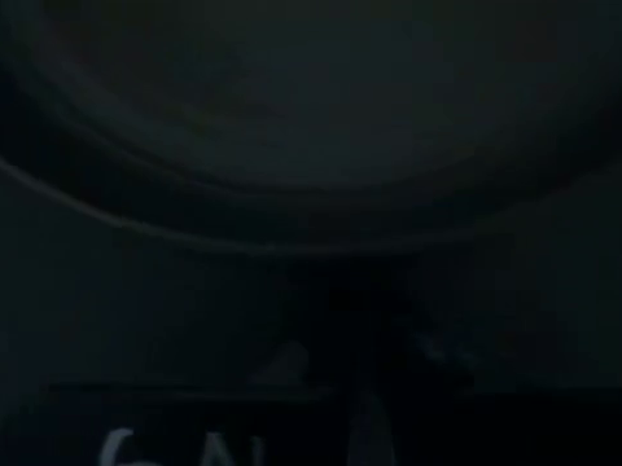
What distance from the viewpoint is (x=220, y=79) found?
0.119 metres

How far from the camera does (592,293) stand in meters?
0.112

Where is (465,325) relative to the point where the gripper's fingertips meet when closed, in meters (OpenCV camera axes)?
(0.026, 0.005, 0.001)

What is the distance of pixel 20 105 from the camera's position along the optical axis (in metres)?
0.121

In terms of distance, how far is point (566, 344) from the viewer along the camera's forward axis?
0.362 ft

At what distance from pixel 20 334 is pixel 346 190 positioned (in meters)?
0.098

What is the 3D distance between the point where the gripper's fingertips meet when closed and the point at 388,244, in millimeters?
18

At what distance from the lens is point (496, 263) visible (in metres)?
0.111

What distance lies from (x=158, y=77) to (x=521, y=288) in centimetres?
11.7

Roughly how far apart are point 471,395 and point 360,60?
0.308 ft

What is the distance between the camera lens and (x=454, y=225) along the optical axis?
0.110 m

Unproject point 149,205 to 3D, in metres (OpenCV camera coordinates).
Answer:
(-0.043, -0.007, 0.115)

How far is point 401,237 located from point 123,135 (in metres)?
0.083

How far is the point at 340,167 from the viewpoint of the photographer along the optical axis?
11.6cm

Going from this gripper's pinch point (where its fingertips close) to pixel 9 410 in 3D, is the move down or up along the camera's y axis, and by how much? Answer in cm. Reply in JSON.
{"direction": "down", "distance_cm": 2.8}

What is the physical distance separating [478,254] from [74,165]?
11.2 cm

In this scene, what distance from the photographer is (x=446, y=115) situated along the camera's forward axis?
0.379 ft

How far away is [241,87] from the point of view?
11.9cm

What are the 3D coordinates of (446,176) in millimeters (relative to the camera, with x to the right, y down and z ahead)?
(37, -16, 114)

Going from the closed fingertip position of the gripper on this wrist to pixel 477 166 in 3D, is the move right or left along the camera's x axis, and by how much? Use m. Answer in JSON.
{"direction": "right", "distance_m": 0.030}

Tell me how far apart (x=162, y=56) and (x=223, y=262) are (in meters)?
0.061

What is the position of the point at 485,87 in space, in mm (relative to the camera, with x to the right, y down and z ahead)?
(49, -41, 116)
